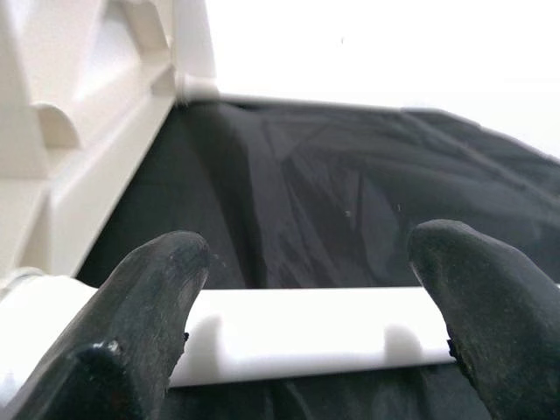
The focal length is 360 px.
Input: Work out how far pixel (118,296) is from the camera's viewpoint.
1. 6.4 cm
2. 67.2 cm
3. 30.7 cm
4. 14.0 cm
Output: 1
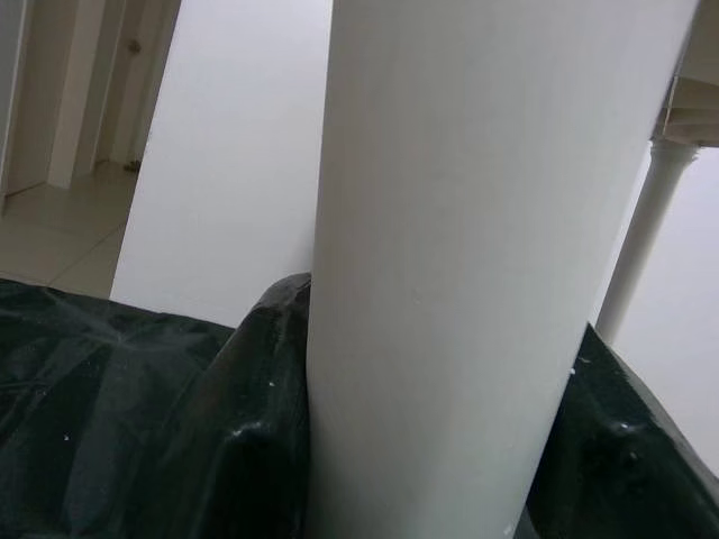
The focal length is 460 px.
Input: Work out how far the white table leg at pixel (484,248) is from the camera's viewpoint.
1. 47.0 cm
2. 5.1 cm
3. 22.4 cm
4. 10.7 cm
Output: 2
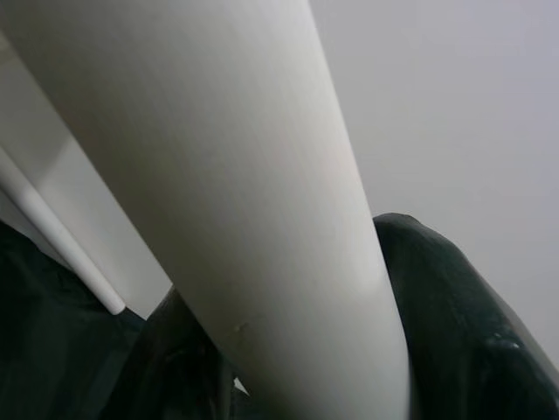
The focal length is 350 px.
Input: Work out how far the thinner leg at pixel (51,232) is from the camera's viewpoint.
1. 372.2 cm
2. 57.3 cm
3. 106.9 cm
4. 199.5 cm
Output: 2
